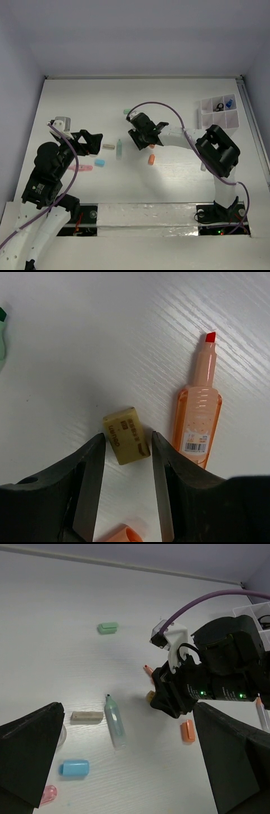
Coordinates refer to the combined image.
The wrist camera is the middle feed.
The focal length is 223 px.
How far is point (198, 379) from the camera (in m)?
0.133
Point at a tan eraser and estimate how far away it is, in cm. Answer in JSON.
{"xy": [126, 433], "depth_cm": 14.0}
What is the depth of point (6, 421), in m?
0.144
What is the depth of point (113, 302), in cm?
12.6
